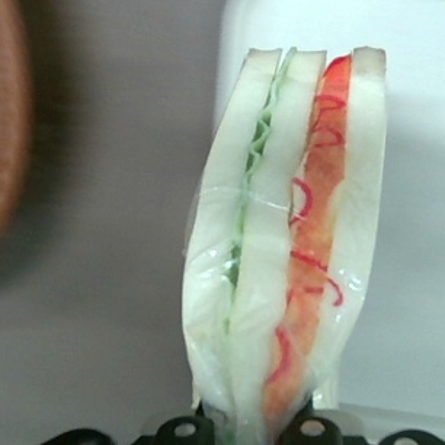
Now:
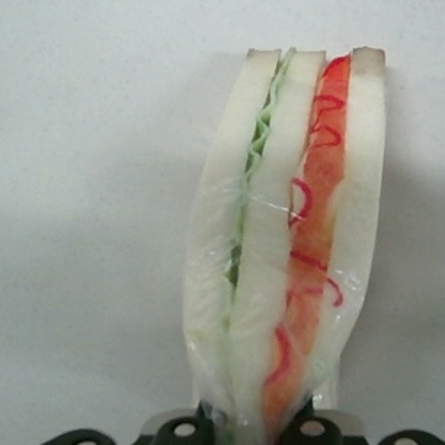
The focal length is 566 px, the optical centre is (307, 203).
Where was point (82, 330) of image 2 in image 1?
[388, 297]
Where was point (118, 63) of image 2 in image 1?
[433, 105]
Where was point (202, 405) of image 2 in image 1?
on the gripper
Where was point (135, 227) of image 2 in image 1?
[435, 221]
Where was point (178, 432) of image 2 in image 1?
on the gripper
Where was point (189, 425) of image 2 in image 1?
on the gripper
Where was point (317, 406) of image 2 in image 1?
on the gripper
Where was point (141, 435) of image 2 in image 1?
on the gripper
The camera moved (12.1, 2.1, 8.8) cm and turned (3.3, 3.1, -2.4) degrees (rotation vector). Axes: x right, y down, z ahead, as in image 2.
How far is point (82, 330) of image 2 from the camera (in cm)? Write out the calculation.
Same point in image 1: (388, 297)
Lens distortion: small
Without the rotation = (388, 297) rotated by (-3.3, -3.1, 2.4) degrees = (353, 333)
Disparity in x = 353 − 82 = 271 px
Pixels from centre = 353 − 307 = 46 px
Depth = (focal length × move right − pixels from centre × move ahead) / disparity = (566 × 12.1 − 46 × 8.8) / 271 = (6848.6 − 404.8) / 271 = 6443.8 / 271 = 23.8 cm
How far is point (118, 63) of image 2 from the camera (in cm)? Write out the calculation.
Same point in image 1: (433, 105)
Lens distortion: small
Without the rotation = (433, 105) rotated by (-3.3, -3.1, 2.4) degrees = (404, 144)
Disparity in x = 404 − 118 = 286 px
Pixels from centre = 404 − 307 = 97 px
Depth = (focal length × move right − pixels from centre × move ahead) / disparity = (566 × 12.1 − 97 × 8.8) / 286 = (6848.6 − 853.6) / 286 = 5995 / 286 = 21.0 cm
